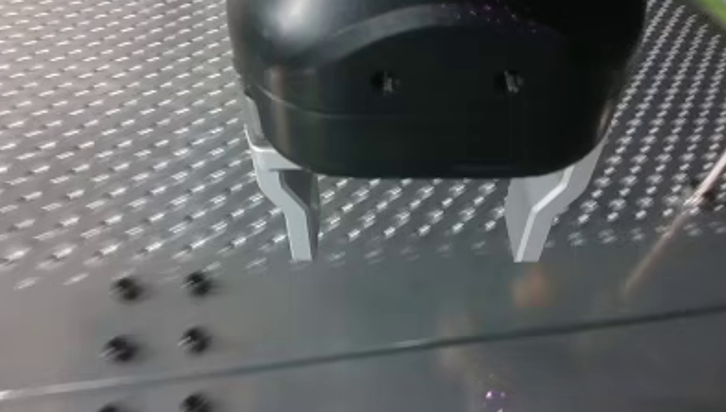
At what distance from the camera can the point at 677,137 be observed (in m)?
0.407

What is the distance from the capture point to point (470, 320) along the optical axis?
0.268 m

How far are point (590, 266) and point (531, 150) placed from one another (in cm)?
24.0

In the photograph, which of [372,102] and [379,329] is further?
[379,329]

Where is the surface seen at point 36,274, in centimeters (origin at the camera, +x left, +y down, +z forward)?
(14.8, 3.1, 25.7)

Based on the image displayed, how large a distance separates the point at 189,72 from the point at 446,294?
0.237 meters

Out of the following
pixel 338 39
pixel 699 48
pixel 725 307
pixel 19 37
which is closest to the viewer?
pixel 338 39

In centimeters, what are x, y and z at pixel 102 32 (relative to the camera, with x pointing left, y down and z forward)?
(18.7, -12.5, 41.2)

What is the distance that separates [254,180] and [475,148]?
0.245 m

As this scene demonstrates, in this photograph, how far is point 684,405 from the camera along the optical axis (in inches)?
9.82

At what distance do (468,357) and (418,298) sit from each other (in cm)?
3.8

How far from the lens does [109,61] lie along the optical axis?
386 millimetres

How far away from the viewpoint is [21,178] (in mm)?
299

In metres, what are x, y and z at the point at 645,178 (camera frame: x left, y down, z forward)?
(-0.186, -0.018, 0.367)

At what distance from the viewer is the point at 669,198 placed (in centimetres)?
35.6

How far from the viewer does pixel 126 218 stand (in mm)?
288

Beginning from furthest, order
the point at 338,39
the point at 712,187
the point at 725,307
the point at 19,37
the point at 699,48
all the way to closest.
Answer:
the point at 699,48, the point at 19,37, the point at 712,187, the point at 725,307, the point at 338,39

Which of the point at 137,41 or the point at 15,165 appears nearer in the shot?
the point at 15,165

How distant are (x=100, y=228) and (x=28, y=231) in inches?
1.26

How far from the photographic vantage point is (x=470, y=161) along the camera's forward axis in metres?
0.091

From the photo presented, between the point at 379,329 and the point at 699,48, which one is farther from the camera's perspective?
the point at 699,48

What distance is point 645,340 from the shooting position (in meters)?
0.273

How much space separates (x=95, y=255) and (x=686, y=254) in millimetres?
318
